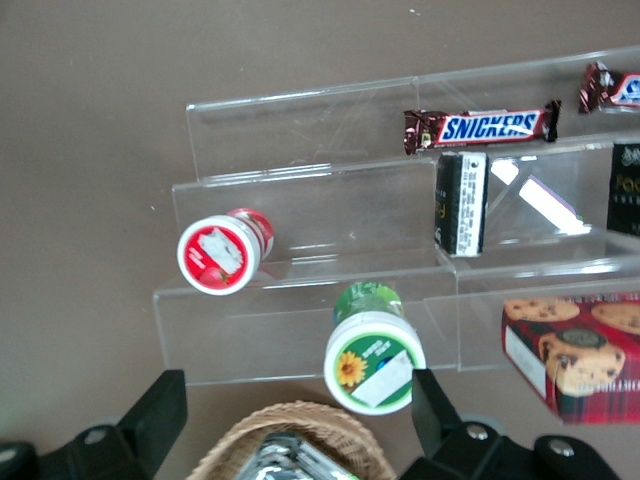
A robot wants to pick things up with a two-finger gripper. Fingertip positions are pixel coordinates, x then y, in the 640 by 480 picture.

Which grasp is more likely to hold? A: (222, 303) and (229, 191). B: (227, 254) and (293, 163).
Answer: A

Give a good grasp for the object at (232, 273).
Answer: [[199, 206], [257, 290]]

